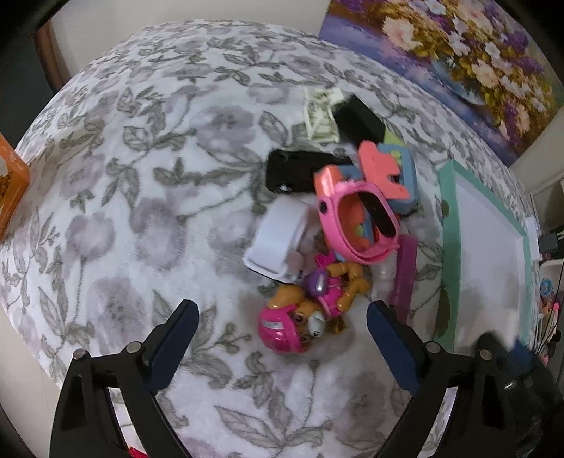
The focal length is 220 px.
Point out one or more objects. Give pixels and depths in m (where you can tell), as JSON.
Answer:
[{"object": "toy pup", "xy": [303, 317], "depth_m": 0.121}, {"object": "flower painting", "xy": [458, 53]}, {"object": "purple comb", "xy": [405, 275], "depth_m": 0.163}, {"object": "orange box", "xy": [11, 183]}, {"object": "black flat case", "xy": [300, 173], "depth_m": 0.156}, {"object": "white box", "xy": [279, 240], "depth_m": 0.112}]

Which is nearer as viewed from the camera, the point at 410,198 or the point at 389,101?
the point at 410,198

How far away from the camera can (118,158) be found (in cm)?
16.0

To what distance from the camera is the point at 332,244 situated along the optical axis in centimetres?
13.7

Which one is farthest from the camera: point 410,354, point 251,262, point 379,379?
point 379,379

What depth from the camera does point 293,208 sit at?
4.71 inches

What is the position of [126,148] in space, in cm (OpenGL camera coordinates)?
(-15.9, 9.6, -16.4)

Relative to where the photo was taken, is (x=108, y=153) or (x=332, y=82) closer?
(x=108, y=153)

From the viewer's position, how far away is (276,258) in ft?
0.369

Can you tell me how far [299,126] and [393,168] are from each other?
10.4 cm

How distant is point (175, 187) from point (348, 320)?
176mm

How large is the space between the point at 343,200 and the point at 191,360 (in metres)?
0.156

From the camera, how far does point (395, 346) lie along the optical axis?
0.076 m

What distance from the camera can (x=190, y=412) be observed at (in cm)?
11.5

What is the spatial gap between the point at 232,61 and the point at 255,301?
0.316 meters

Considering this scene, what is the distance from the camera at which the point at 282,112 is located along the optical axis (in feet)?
0.663

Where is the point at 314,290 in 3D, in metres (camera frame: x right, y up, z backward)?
(0.021, -0.030, -0.132)

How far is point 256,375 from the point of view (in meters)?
0.133
